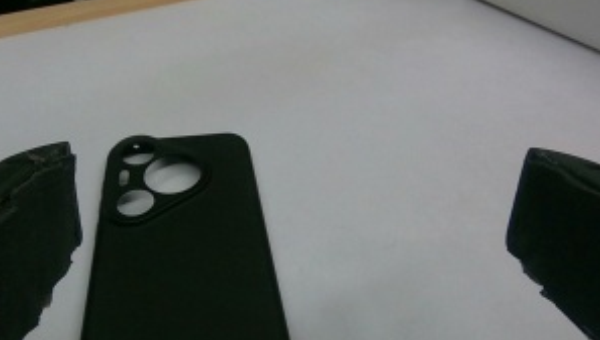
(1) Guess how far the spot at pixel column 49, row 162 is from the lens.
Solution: Maybe 77 mm.
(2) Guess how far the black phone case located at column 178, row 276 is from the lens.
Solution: Maybe 179 mm.
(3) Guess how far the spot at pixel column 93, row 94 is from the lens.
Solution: Maybe 281 mm.
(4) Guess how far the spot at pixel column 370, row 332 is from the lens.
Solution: Maybe 183 mm.
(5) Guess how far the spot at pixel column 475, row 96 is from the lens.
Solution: Maybe 317 mm.
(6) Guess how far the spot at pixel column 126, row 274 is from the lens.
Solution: Maybe 178 mm.
